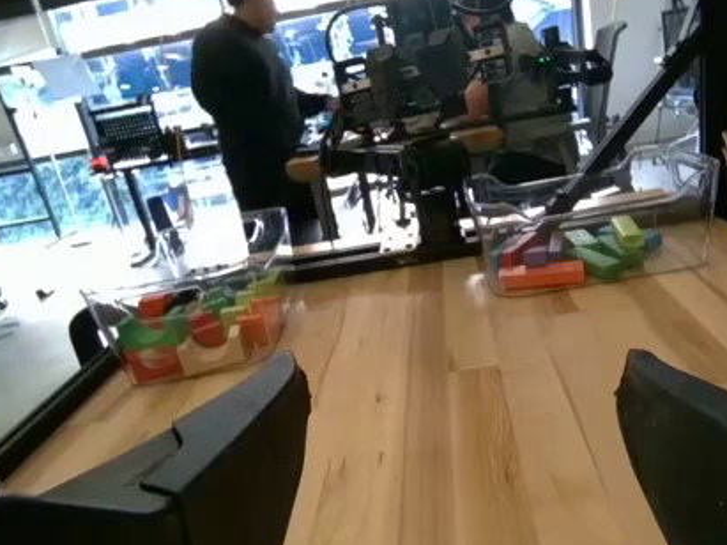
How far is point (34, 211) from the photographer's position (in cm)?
411.3

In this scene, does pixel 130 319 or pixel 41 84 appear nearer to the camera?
pixel 130 319

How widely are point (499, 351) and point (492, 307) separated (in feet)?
0.31

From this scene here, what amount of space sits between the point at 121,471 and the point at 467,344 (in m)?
0.48

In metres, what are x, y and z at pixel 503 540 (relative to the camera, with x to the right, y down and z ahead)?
(0.077, 0.146, 0.304)

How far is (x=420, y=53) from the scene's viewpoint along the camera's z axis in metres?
0.56

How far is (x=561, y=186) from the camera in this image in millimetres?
666

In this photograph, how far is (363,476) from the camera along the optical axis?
38.3 centimetres

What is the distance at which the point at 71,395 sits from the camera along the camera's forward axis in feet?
1.88

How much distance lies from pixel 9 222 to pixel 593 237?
174.15 inches

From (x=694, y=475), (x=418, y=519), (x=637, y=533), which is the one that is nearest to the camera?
(x=694, y=475)

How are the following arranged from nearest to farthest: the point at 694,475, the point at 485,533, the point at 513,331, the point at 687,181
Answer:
1. the point at 694,475
2. the point at 485,533
3. the point at 513,331
4. the point at 687,181

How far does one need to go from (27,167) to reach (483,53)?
159.84 inches

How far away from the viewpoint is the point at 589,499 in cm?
31.6

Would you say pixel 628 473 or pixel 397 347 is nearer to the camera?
pixel 628 473

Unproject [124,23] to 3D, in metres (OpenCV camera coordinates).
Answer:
(-1.577, -1.653, 3.955)

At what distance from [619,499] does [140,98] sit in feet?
13.34

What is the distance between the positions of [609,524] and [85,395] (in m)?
0.50

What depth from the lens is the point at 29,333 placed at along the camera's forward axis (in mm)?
3547

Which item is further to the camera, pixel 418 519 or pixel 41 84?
pixel 41 84

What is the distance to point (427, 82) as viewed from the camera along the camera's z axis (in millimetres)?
571

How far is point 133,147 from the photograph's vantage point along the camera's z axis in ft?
12.45

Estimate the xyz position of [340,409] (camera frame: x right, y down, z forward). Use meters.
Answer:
(-0.018, 0.111, 0.466)
